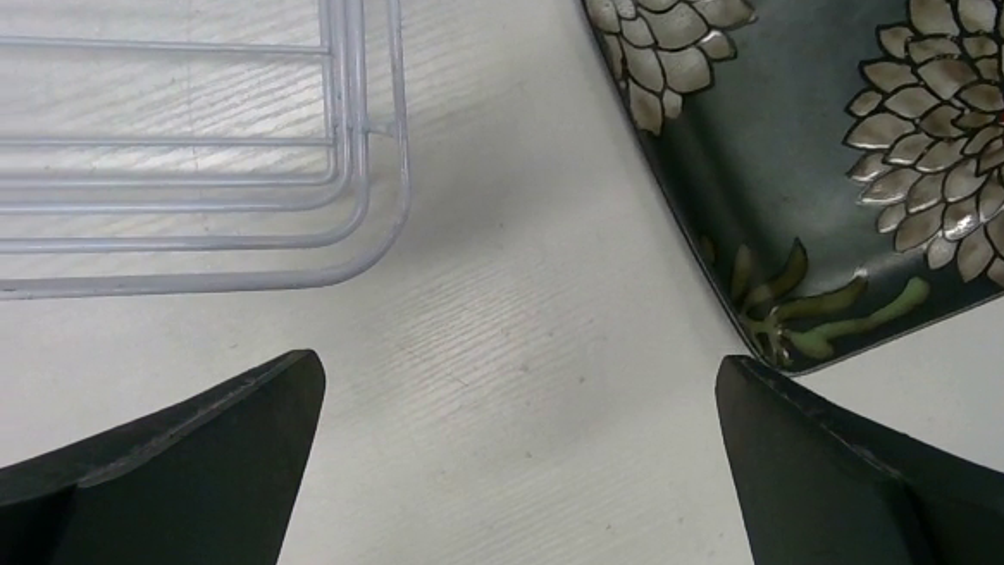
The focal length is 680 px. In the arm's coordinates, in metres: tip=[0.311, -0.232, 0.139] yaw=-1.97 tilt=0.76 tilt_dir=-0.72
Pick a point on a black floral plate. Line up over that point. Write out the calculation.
Black floral plate: at (851, 50)
Going straight down, the gripper lands at: (444, 283)
Error right in the image: about 0.153 m
Error up in the image: about 0.090 m
Image right, in the arm's axes = (cos(yaw), sin(yaw)) = (cos(-1.97), sin(-1.97)) = (-0.389, -0.921)
Image up, in the arm's axes = (-sin(yaw), cos(yaw)) = (0.921, -0.389)
Move = error right * image right + error up * image up = 0.153 * (-0.389, -0.921) + 0.090 * (0.921, -0.389) = (0.023, -0.176) m
Goal = tip + move = (0.311, -0.232) + (0.023, -0.176) = (0.334, -0.408) m
Distance to move = sqrt(0.023^2 + (-0.176)^2) = 0.177 m
Lined up before moving (within 0.02 m)? 0.177 >= 0.02, so no
